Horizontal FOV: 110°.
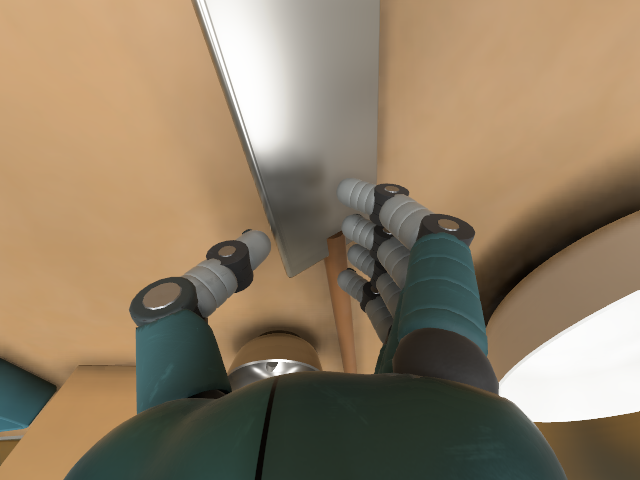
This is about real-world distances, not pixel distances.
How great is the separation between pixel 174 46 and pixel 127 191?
108mm

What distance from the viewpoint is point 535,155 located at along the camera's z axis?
17.6 centimetres

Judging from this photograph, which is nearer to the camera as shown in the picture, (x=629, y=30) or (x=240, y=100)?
(x=240, y=100)

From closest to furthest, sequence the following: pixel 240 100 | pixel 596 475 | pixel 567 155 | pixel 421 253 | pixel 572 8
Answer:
pixel 421 253 → pixel 240 100 → pixel 572 8 → pixel 567 155 → pixel 596 475

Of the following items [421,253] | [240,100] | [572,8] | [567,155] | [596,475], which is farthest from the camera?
[596,475]

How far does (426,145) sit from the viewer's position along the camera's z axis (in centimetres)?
16.6

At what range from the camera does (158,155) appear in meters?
0.159

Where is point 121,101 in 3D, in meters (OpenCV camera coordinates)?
(-0.123, -0.086, 0.139)

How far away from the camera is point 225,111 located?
0.477ft

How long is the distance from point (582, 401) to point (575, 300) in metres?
0.287

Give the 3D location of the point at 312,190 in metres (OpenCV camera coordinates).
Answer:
(-0.005, -0.031, 0.139)

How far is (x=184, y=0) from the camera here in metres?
0.116

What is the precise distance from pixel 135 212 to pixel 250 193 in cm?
9.6

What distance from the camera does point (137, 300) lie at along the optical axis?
8.8 centimetres

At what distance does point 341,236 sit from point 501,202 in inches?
5.93

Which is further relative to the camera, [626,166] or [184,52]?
[626,166]

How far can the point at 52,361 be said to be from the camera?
11.89 inches

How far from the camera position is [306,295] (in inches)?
10.06

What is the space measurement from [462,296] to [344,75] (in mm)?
119

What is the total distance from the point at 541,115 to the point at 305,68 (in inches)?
6.77

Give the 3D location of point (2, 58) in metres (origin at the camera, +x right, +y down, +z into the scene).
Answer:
(-0.175, -0.100, 0.124)

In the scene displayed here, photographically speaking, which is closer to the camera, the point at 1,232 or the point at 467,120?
the point at 467,120

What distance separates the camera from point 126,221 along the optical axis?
187mm
